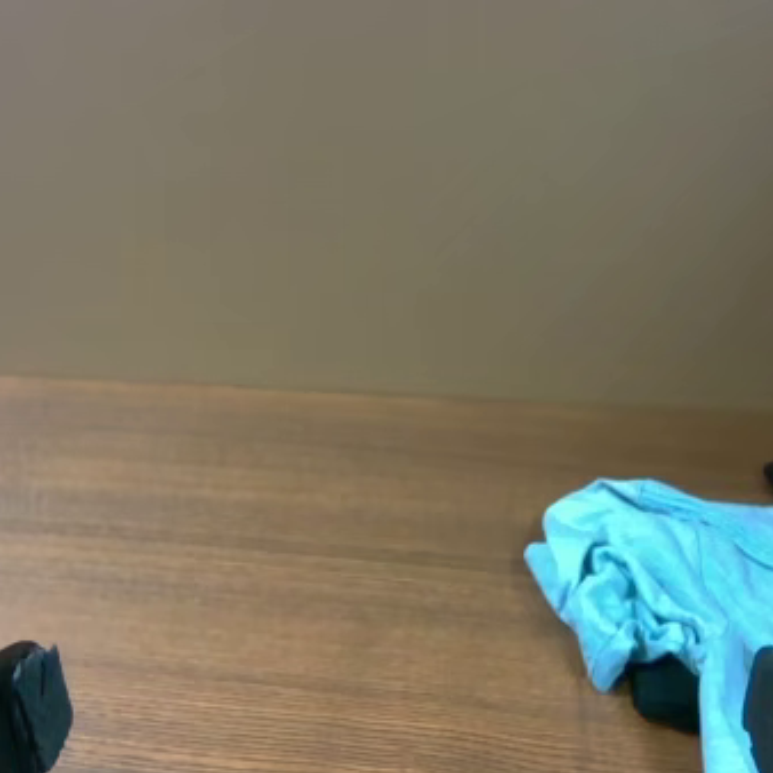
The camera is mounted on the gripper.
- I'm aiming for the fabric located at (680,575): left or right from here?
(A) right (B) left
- A
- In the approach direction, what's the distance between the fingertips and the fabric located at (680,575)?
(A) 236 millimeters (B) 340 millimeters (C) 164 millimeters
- A
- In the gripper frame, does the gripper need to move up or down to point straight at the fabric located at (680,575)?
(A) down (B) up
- A
